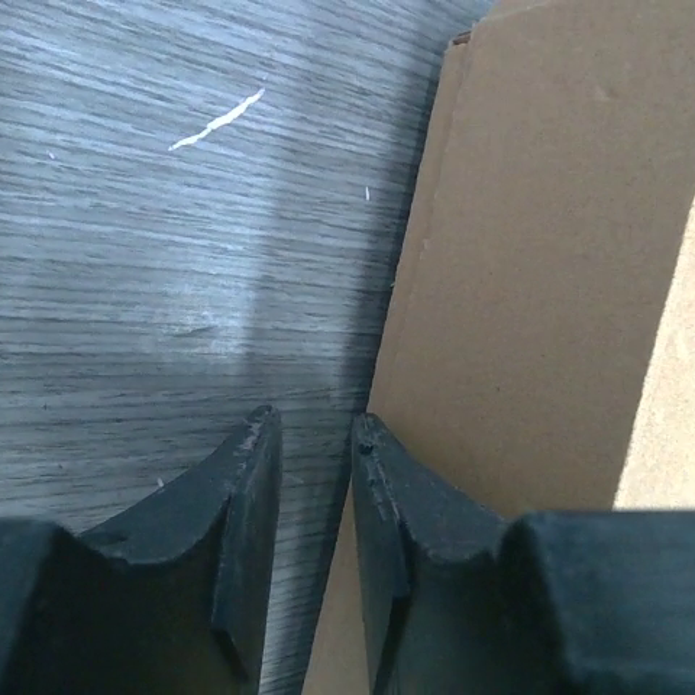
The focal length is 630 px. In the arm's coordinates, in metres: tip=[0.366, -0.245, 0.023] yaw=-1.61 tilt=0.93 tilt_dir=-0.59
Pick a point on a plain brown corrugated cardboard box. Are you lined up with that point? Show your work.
Plain brown corrugated cardboard box: at (655, 268)
Where the gripper would land if it went straight down: (294, 419)
Gap right in the picture: about 0.023 m
Gap up in the picture: about 0.038 m
Picture right, in the arm's axes = (cos(yaw), sin(yaw)) = (cos(-1.61), sin(-1.61)) = (-0.039, -0.999)
Picture up, in the arm's axes = (-sin(yaw), cos(yaw)) = (0.999, -0.039)
Move = gap right * picture right + gap up * picture up = 0.023 * (-0.039, -0.999) + 0.038 * (0.999, -0.039) = (0.037, -0.024) m
Goal = tip + move = (0.366, -0.245) + (0.037, -0.024) = (0.403, -0.269) m
Length of the move = sqrt(0.037^2 + (-0.024)^2) = 0.044 m
Lined up (within 0.02 m)? 0.044 >= 0.02, so no
